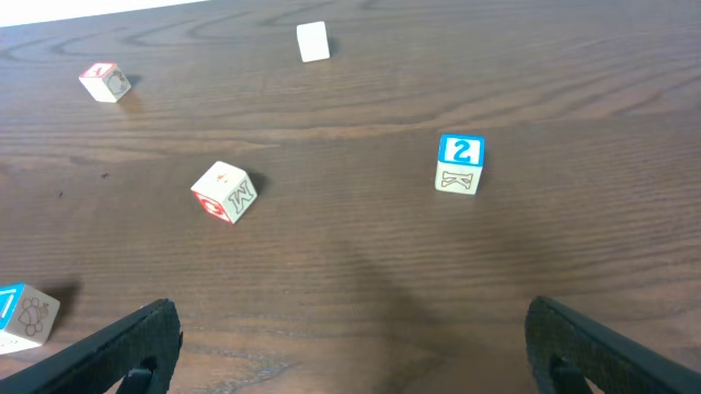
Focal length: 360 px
Sweeping the block at (27, 306) closer to the plain pale cube at (312, 39): fingers go on which side of the block at (27, 306), left or right, in the camera view?
=> Left
From the camera's view, does putting your hand on the right side of the plain pale cube at (312, 39) and pushing move the plain pale cube at (312, 39) toward the block at (27, 306)?
=> Yes
If an ultrasonic sensor beside the lens pinged both, which echo would return first: the block at (27, 306) or the plain pale cube at (312, 39)?
=> The block
Assuming identical actual sizes, which would cover more pixels: the plain pale cube at (312, 39) or the block at (27, 306)?
=> The block
